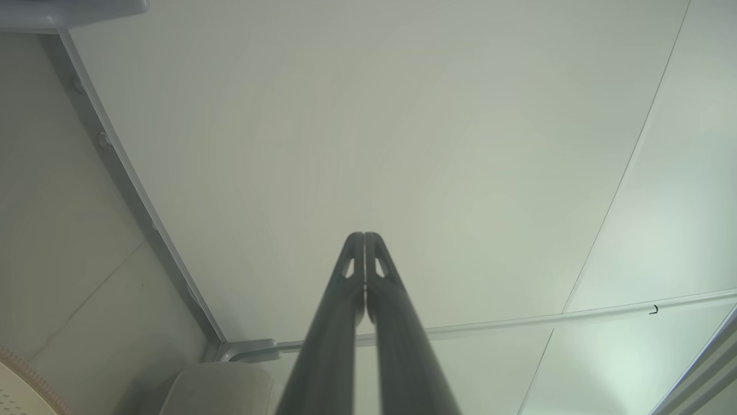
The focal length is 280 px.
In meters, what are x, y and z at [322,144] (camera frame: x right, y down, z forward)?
(-0.100, -0.162, 0.597)

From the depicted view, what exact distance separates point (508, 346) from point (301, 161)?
100.5 centimetres

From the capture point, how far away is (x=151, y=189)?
2.003 ft

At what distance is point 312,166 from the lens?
0.620m

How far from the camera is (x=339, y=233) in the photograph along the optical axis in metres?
0.719

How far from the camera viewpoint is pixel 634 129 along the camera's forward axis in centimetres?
63.6

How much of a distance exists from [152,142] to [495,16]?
71.3cm

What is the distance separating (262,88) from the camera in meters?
0.528

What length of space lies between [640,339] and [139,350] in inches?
67.56

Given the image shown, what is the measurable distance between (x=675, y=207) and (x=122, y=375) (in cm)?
150.7

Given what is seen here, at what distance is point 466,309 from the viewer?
92.8cm

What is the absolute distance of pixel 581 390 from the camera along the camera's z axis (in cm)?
124.1

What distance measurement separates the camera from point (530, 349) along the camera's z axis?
3.498 ft

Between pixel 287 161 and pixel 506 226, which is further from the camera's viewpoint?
pixel 506 226

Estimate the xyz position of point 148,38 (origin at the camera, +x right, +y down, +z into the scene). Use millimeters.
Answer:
(-388, -321, 466)

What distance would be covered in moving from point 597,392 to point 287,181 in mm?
1686

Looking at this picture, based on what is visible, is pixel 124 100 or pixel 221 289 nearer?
pixel 124 100

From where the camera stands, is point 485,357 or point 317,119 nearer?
point 317,119

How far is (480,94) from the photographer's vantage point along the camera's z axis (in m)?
0.572

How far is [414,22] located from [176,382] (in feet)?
2.989

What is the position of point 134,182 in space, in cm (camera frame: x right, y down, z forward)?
(-51.8, -8.4, 59.6)

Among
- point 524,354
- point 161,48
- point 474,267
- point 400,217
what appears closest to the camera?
point 161,48

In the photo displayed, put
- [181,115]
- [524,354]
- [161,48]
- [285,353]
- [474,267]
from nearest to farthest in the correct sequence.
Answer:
[161,48], [181,115], [474,267], [285,353], [524,354]
